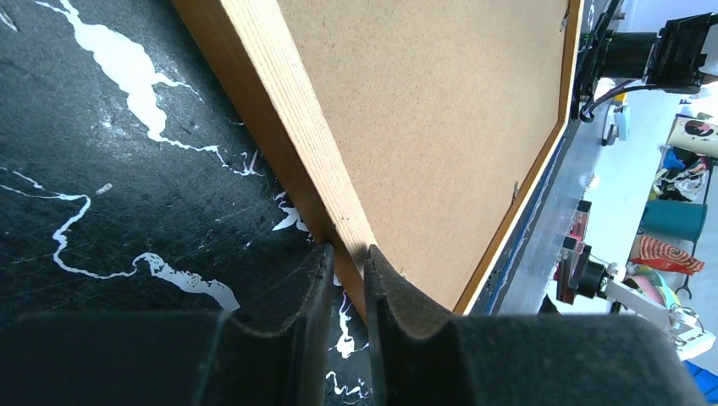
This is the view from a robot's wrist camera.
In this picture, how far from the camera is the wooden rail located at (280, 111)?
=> About 9.9 centimeters.
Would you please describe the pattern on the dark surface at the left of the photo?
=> It has irregular white, marble-like veins running across black.
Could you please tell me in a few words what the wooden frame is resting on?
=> A black marbled tabletop
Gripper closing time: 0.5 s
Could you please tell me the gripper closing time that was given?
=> The gripper closing time given is 0.5 s.
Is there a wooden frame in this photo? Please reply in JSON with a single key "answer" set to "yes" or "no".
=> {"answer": "yes"}
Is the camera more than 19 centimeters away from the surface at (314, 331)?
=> no
